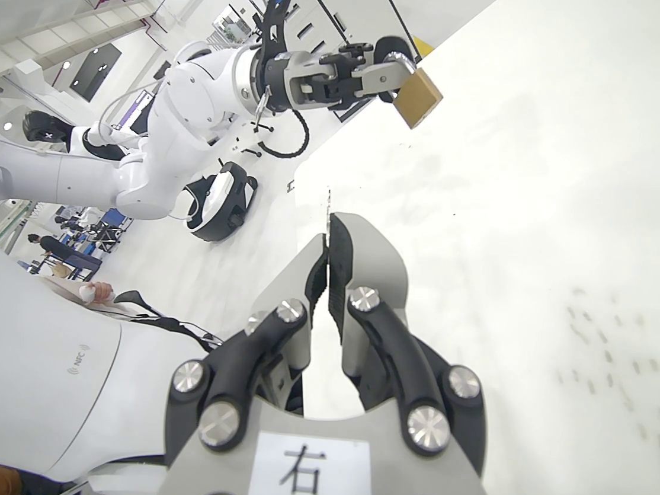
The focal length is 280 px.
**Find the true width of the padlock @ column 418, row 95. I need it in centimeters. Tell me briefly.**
To fit around the padlock @ column 418, row 95, the fingers should spread 3.8 centimeters.

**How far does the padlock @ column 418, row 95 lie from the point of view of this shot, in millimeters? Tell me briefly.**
The estimated depth of the padlock @ column 418, row 95 from the camera is 244 millimeters.

